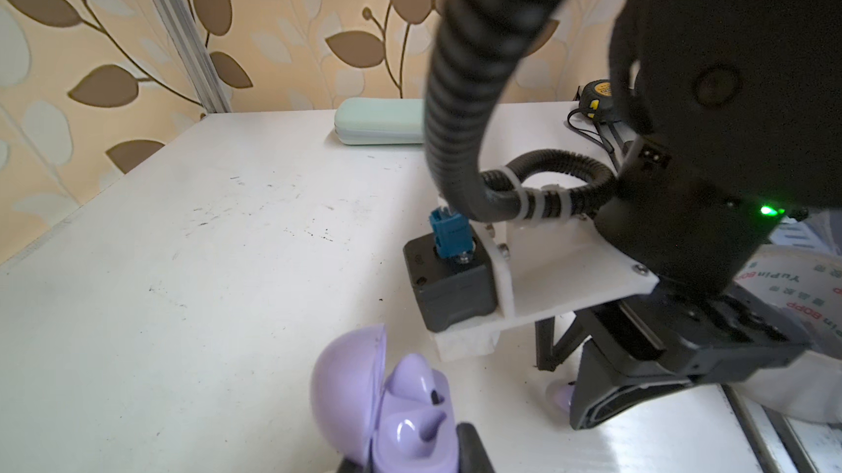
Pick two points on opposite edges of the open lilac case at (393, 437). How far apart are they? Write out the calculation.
Real size ≈ 2.8 cm
Opposite edges: (353, 461), (451, 403)
Size in pixels = √((451 - 353)² + (461 - 403)²) = 114 px
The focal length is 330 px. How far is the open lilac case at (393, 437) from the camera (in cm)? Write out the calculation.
Depth = focal length · real size / size in pixels = 330 · 2.8 / 114 = 8.1 cm
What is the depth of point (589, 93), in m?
0.48
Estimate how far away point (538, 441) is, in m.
0.20
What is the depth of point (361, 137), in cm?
47.9
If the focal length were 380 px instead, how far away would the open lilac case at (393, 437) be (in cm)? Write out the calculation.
Depth = focal length · real size / size in pixels = 380 · 2.8 / 114 = 9.3 cm
